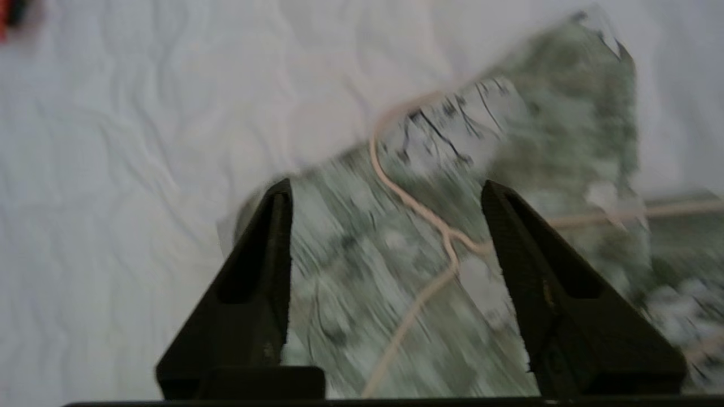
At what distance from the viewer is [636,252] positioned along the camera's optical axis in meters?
0.205

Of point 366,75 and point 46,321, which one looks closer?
point 366,75

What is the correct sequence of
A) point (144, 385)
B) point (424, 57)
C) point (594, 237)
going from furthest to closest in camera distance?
point (144, 385) → point (424, 57) → point (594, 237)

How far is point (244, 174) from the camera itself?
0.311 metres

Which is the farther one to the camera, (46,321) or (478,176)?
(46,321)

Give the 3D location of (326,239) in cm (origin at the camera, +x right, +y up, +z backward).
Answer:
(-2.5, -2.4, -24.5)

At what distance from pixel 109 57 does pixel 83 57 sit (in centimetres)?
3.4

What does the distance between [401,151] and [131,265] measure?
27.7 cm

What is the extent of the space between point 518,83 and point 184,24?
0.307 metres

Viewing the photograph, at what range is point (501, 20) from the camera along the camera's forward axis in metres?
0.261

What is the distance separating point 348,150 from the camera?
10.80 inches

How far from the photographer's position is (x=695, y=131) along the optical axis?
21.5 centimetres

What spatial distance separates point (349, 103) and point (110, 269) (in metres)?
0.279

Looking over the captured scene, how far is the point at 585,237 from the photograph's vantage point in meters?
0.211

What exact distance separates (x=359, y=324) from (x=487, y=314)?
0.080 meters

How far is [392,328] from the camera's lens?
0.229 m

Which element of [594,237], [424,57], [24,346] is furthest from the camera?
[24,346]

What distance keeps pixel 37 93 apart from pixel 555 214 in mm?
510

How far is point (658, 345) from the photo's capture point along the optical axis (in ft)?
0.213

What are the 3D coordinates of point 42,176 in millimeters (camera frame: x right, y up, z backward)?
(-338, 29, -374)

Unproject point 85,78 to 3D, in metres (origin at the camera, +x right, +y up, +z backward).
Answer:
(-0.287, 0.129, -0.368)

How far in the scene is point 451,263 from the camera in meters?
0.228

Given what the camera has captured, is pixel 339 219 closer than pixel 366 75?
Yes
